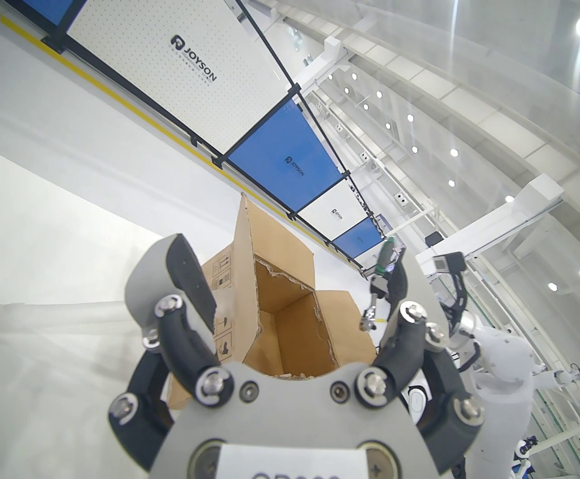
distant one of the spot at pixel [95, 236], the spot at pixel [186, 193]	the spot at pixel [186, 193]
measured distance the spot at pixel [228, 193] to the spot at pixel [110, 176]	111 centimeters
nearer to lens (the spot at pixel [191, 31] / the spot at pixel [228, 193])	the spot at pixel [191, 31]
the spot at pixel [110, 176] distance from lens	116 centimeters
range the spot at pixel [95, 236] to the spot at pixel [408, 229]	690 centimeters
